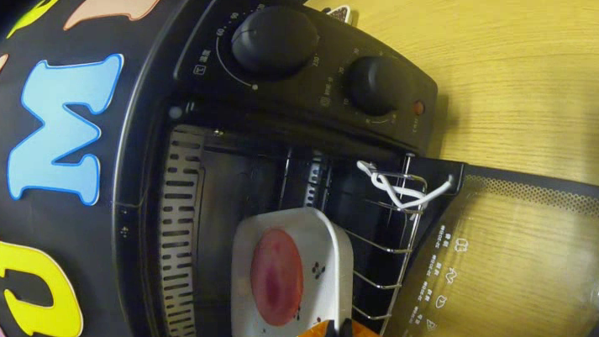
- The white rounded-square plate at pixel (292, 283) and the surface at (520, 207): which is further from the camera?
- The white rounded-square plate at pixel (292, 283)
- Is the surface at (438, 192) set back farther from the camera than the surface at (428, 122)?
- No
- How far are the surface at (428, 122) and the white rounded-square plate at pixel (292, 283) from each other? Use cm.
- 16.1 cm
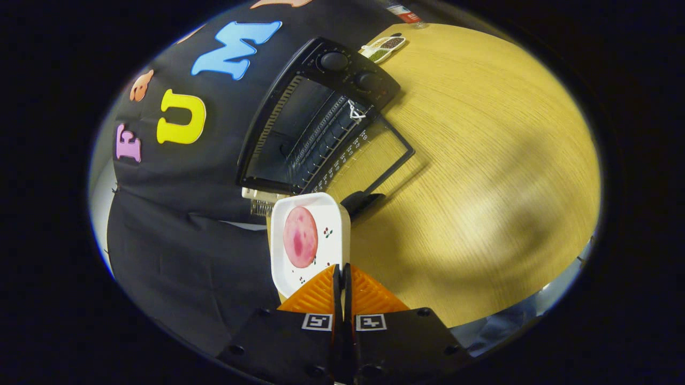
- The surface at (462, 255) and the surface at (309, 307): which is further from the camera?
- The surface at (462, 255)
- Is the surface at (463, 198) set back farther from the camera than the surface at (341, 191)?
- No
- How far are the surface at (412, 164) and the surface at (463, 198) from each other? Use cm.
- 8.9 cm
